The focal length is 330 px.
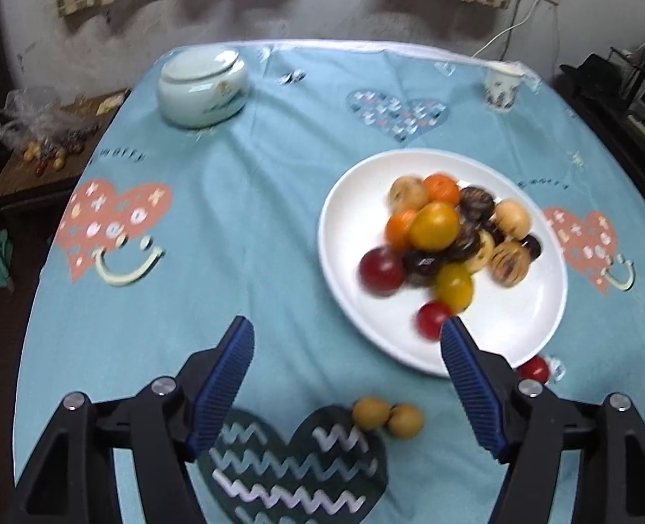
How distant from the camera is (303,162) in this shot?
1.241 ft

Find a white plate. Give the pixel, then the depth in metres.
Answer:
(508, 323), 0.273 metres

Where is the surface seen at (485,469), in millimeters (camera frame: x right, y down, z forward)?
(125, 171, 207)

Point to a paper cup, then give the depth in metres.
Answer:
(500, 87), 0.450 metres

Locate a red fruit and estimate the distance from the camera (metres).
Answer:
(533, 369), 0.231 metres

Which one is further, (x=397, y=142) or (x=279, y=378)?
(x=397, y=142)

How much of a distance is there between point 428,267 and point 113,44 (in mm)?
1262

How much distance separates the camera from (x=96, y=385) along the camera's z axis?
22.2 centimetres

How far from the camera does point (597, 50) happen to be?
875mm

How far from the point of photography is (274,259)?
11.94 inches

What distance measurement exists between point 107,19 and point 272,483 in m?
1.321

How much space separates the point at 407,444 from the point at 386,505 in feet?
0.170

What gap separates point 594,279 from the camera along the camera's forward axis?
12.17 inches

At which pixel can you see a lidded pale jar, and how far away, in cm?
(201, 87), 35.8 cm

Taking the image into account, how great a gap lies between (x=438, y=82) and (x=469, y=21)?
0.721 meters

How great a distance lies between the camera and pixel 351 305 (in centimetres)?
25.4

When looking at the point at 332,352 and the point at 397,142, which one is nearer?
the point at 332,352

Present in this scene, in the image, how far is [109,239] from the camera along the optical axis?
29.6cm

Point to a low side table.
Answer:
(20, 175)

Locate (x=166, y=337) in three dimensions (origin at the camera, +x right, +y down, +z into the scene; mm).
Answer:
(-130, 65, 254)

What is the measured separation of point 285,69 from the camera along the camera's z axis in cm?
50.3
